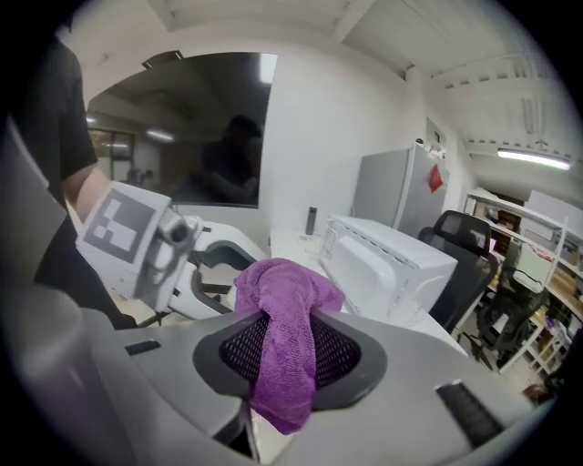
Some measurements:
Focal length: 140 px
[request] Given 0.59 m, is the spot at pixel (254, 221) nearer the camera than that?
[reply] Nope
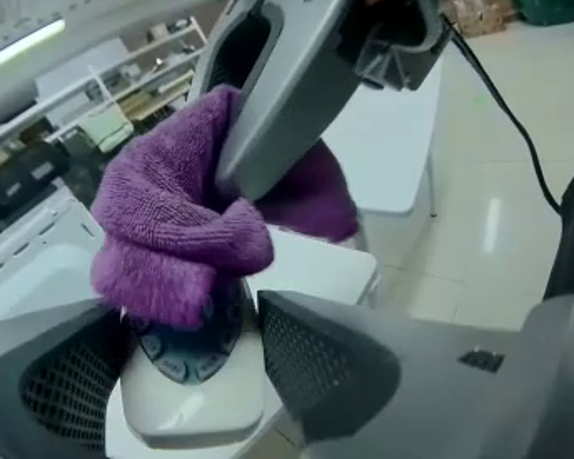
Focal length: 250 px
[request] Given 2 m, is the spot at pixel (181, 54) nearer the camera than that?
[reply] Nope
